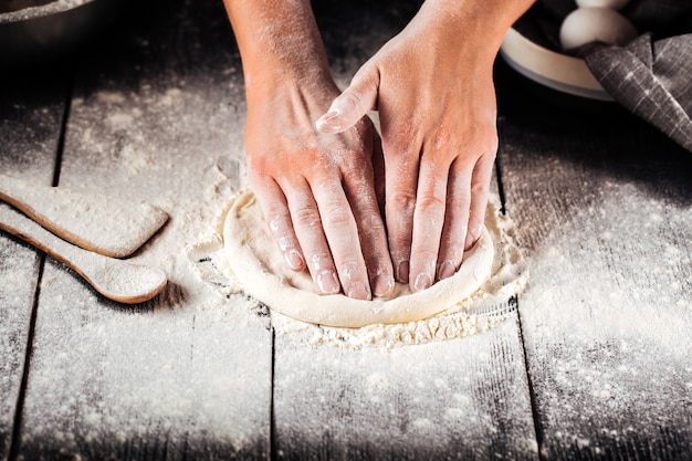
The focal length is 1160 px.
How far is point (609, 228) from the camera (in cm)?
86.1
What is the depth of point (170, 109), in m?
0.940
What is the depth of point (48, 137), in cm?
91.1
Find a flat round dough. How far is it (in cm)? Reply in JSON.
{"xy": [336, 307], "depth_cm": 77.5}
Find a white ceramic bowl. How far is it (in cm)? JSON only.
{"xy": [551, 67], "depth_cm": 91.8}
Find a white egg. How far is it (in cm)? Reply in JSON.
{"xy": [596, 28], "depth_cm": 93.0}
